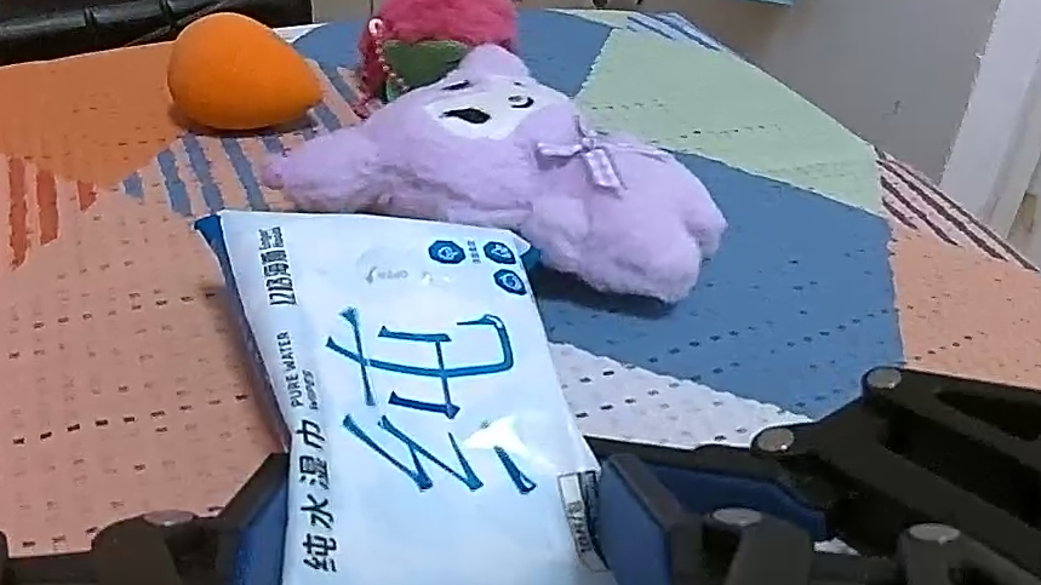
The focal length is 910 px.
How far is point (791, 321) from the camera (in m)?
0.246
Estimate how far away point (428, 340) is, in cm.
18.0
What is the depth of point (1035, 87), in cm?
72.0
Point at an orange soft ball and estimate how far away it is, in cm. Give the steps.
Pixel: (240, 76)
Edge pixels: (167, 72), (315, 72)
Size in pixels = 315 − 167 = 148 px
Actual size ≈ 5.1 cm
Distance = focal length × actual size ÷ size in pixels = 910 × 5.1 ÷ 148 = 31.4 cm
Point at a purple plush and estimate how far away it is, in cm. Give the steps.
Pixel: (488, 147)
Edge pixels: (367, 118), (722, 215)
Size in pixels = √((722 − 367)² + (215 − 118)²) = 368 px
Actual size ≈ 10.2 cm
Distance = focal length × actual size ÷ size in pixels = 910 × 10.2 ÷ 368 = 25.2 cm
